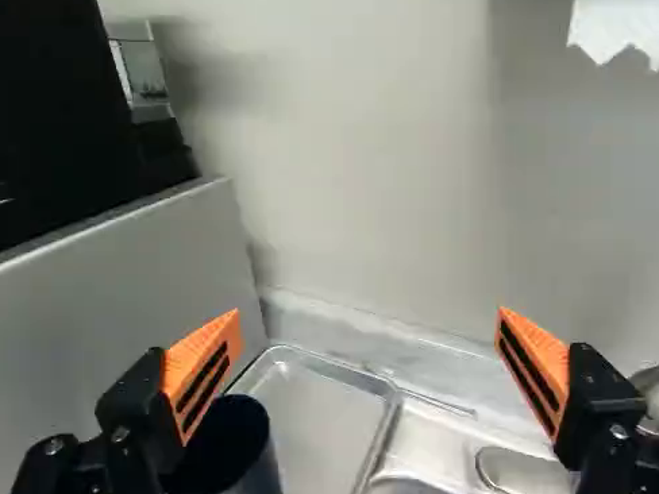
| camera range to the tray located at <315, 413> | 46.1 centimeters |
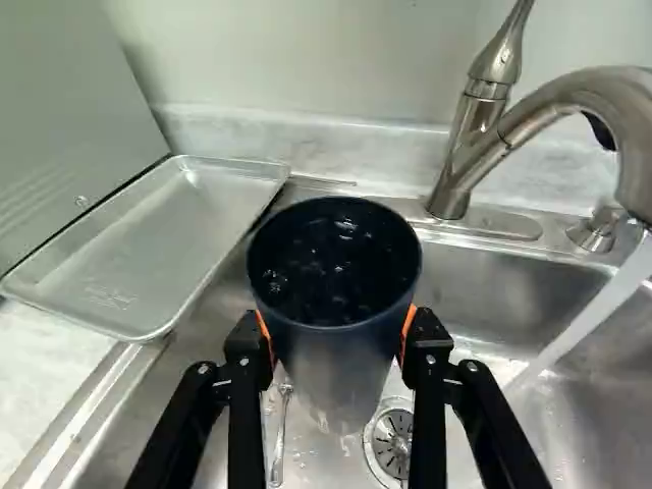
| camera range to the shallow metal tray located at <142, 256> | 28.8 centimeters |
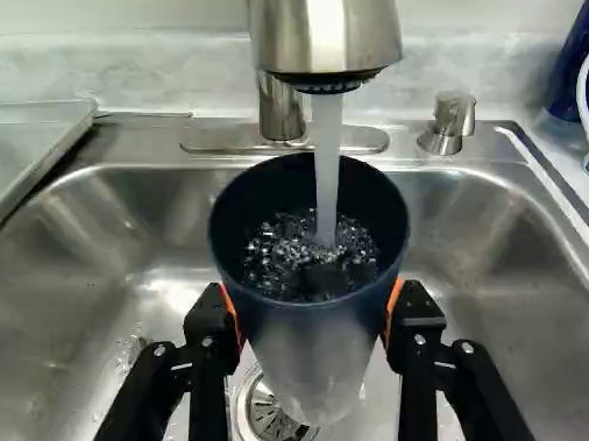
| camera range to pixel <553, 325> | 21.5 centimeters |
